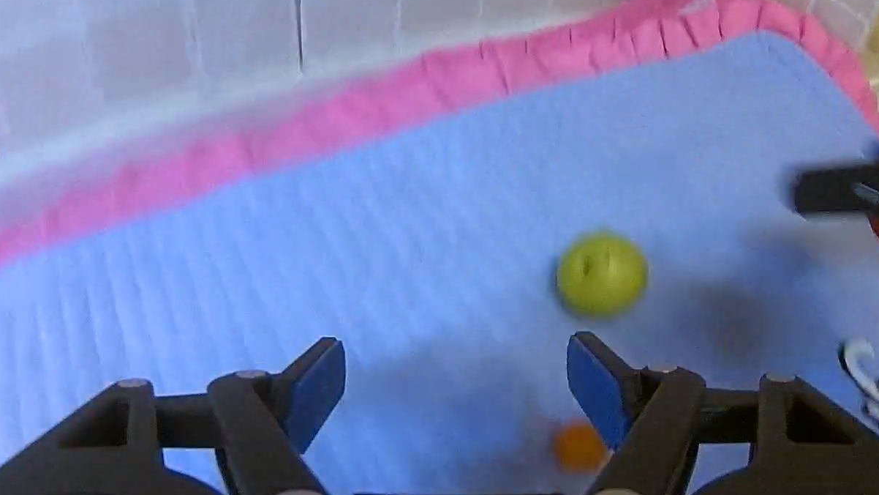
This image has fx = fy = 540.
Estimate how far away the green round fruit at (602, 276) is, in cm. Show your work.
True span: about 4.4 cm
Edge pixels: (602, 232), (602, 316)
Span in pixels = 316 - 232 = 84 px
Distance from the camera = focal length * true span / span in pixels = 540 * 4.4 / 84 = 28.3 cm
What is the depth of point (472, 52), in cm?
43.2
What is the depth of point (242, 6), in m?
0.33
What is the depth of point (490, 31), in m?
0.45
